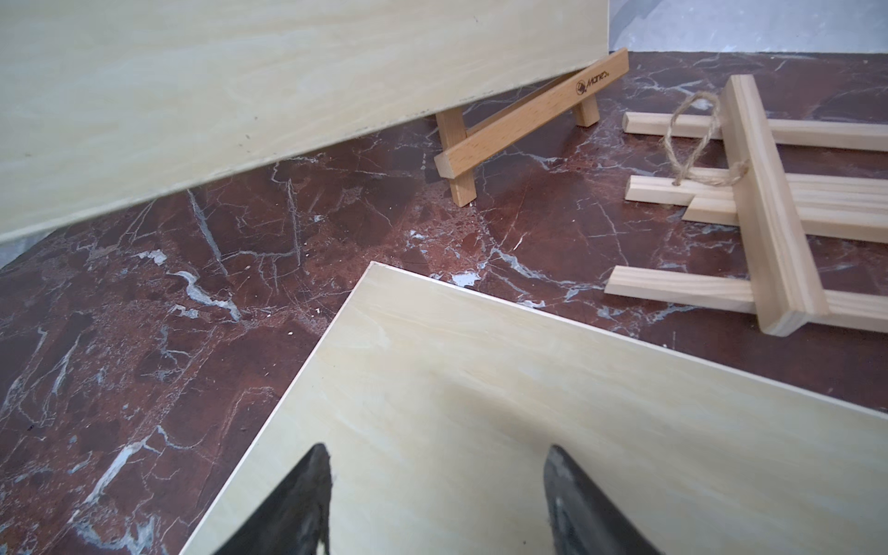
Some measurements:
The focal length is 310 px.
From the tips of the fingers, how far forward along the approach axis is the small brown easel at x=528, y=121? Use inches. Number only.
8.6

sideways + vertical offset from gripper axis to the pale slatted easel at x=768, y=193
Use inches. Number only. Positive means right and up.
(7.9, 1.9)

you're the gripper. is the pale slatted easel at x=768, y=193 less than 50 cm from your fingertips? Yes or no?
yes

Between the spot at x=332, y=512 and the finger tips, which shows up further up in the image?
the finger tips

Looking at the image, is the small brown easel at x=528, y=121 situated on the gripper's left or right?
right

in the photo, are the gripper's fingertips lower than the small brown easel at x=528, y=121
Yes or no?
yes

